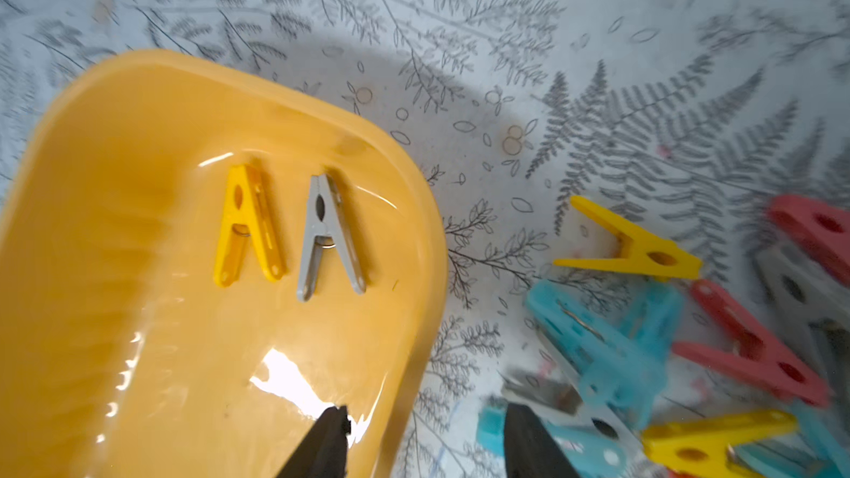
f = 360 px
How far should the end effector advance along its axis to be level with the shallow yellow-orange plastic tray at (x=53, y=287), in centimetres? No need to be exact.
6cm more.
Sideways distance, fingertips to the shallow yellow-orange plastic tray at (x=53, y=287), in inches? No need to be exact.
Estimate: 6in left.
